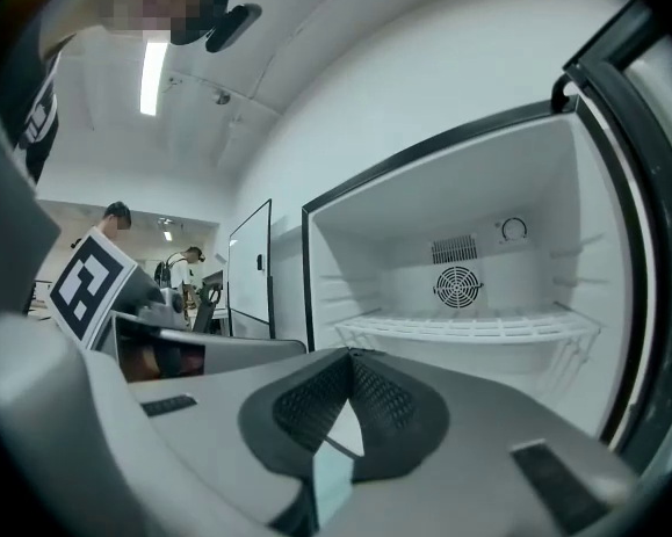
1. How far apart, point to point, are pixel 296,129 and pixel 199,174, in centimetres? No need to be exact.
About 227cm, straight-line.
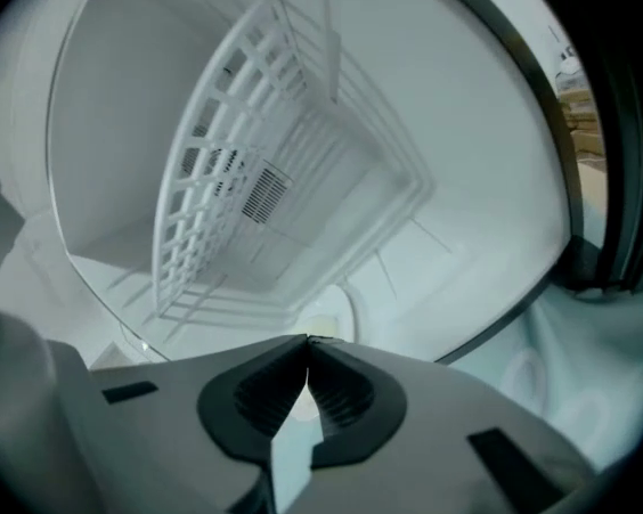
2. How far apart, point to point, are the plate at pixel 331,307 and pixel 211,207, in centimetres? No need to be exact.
About 20cm, straight-line.
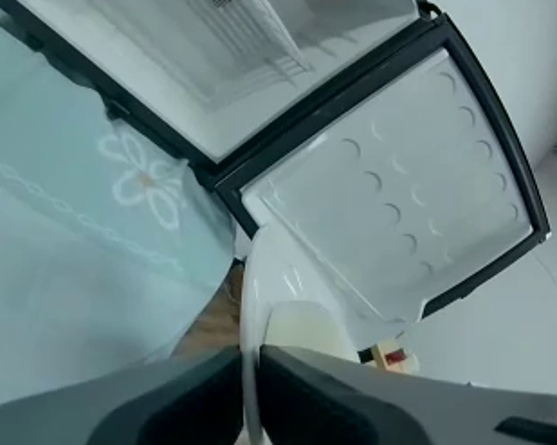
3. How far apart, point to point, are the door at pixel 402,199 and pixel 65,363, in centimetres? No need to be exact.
About 44cm, straight-line.
